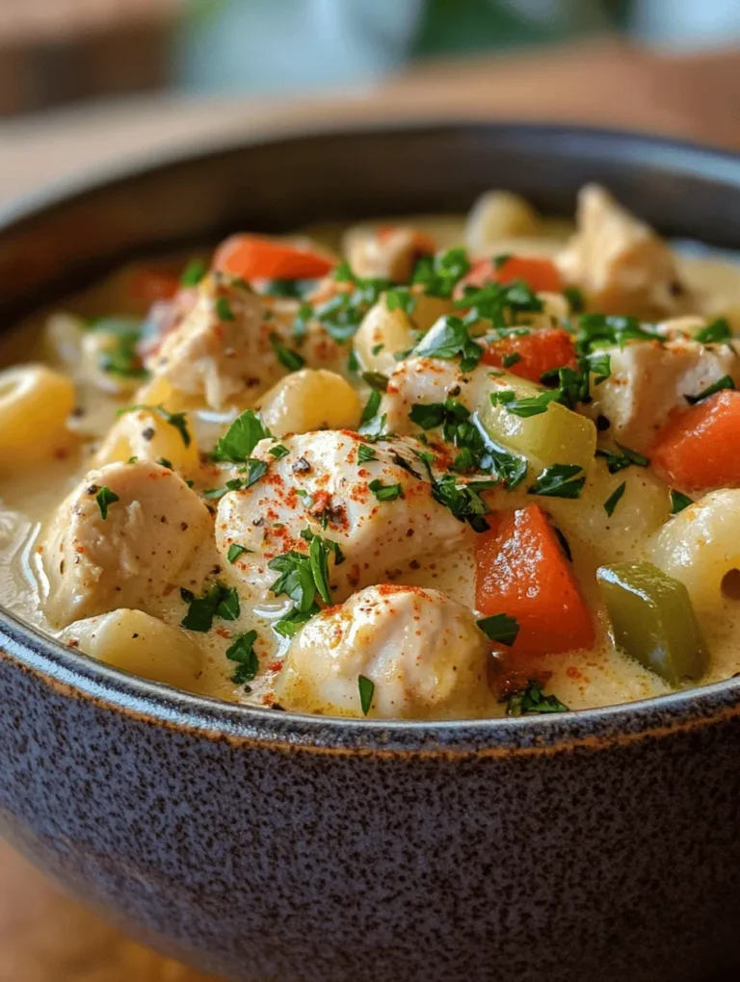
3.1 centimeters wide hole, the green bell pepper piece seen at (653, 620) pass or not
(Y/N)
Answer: Y
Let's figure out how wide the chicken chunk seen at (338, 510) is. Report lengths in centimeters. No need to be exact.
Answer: 3 centimeters
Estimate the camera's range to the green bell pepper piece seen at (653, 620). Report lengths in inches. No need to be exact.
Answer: 12 inches
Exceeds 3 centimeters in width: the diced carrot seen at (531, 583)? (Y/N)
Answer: N
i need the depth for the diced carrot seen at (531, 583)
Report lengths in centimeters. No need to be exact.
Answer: 31 centimeters
